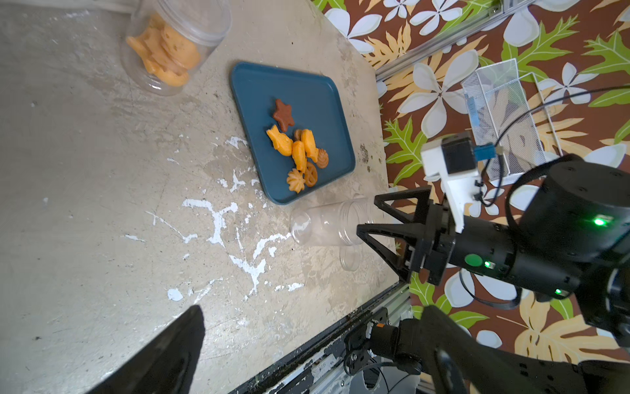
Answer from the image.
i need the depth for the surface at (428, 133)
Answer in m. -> Roughly 0.751 m
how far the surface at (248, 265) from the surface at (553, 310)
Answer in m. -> Roughly 0.733 m
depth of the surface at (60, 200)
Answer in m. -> Roughly 0.191 m
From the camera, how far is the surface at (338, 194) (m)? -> Roughly 0.517 m
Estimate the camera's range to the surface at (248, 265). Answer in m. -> Roughly 0.318 m
